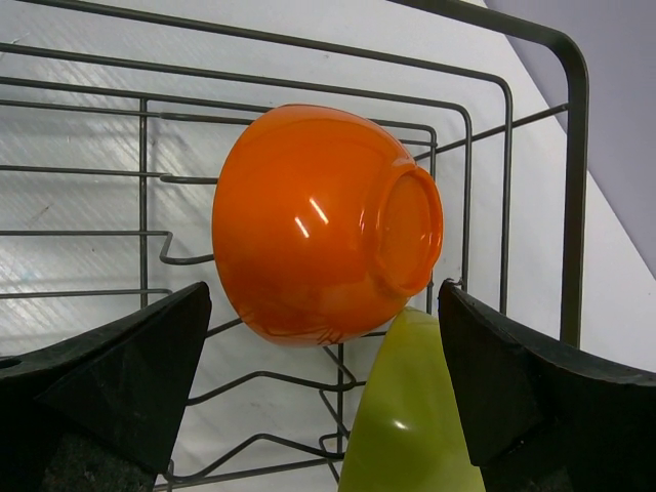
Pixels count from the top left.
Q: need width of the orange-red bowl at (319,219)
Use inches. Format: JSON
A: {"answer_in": 3.9}
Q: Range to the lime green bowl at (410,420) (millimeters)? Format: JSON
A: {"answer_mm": 151}
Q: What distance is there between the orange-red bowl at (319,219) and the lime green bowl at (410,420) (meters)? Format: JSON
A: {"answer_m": 0.083}
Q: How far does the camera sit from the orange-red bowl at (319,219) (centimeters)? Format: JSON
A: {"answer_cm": 14.7}
